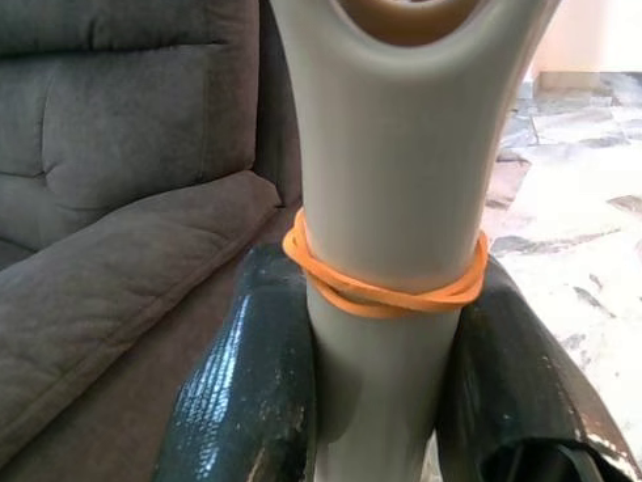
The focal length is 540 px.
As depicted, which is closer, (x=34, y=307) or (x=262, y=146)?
(x=34, y=307)

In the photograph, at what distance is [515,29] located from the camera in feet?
0.241

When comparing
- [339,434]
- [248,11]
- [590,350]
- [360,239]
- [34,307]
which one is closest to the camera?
[360,239]

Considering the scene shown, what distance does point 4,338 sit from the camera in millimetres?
497

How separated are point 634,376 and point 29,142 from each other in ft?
3.774

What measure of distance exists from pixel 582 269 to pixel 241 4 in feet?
3.350

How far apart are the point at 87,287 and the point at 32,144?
0.431m

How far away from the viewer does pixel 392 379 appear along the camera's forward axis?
69 mm

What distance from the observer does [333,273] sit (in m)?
0.061

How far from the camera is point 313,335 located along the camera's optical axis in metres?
0.070

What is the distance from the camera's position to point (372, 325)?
0.205 ft

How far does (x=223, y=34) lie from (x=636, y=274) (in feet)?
3.566

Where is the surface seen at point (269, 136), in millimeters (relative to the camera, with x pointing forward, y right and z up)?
(804, -78, 158)

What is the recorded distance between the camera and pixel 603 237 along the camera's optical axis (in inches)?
54.36

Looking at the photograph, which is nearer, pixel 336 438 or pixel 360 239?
pixel 360 239

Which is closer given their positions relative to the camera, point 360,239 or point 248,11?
point 360,239

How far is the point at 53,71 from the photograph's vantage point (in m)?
0.821

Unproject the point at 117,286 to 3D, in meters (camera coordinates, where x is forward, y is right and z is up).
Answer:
(0.564, -0.214, -0.047)

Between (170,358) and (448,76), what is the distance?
1.951 feet

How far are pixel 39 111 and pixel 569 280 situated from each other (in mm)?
1155

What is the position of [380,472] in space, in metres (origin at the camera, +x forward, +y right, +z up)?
(0.086, 0.010, -0.037)

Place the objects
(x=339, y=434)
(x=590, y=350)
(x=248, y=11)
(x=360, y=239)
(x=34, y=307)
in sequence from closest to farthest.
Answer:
(x=360, y=239)
(x=339, y=434)
(x=34, y=307)
(x=248, y=11)
(x=590, y=350)

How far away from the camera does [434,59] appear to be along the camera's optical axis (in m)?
0.073
